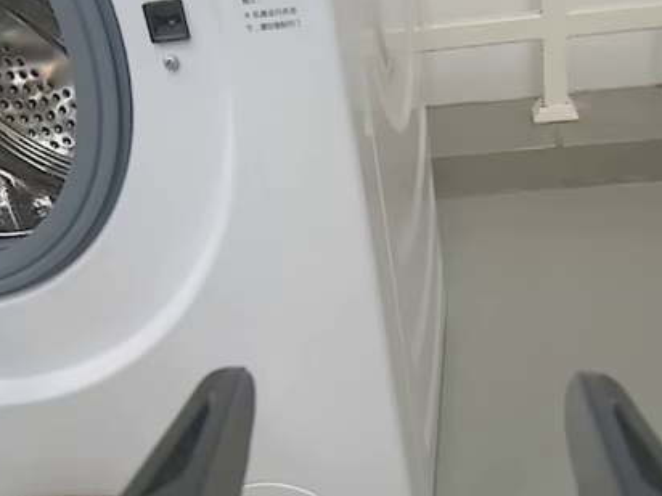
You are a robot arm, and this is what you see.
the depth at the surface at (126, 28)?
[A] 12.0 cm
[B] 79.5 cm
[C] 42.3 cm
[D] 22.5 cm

C

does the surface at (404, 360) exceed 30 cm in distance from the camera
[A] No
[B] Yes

B

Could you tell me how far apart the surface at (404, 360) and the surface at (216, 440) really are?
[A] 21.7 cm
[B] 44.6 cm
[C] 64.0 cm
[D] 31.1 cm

B

